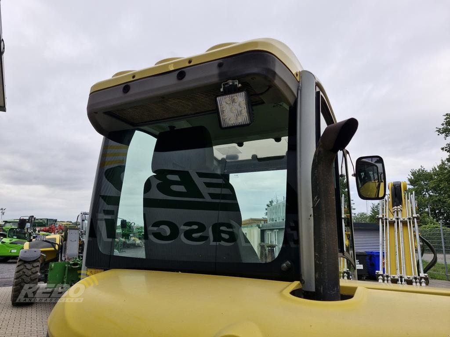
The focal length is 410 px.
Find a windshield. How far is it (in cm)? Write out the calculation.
Position in the image: (192, 197)
Endpoints: (97, 211), (286, 184)
Size in the image = √((286 - 97)² + (211 - 184)²) = 191 px
Actual size ≈ 116.7 cm
Distance = focal length · actual size / size in the image = 410 · 116.7 / 191 = 250.5 cm
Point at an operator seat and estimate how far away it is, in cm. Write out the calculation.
Position in the image: (190, 203)
Endpoints: (169, 131), (209, 261)
Size in the image = √((209 - 169)² + (261 - 131)²) = 136 px
Actual size ≈ 82.6 cm
Distance = focal length · actual size / size in the image = 410 · 82.6 / 136 = 249.0 cm
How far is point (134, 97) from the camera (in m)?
2.298
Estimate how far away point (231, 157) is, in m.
2.545
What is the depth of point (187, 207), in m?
2.496
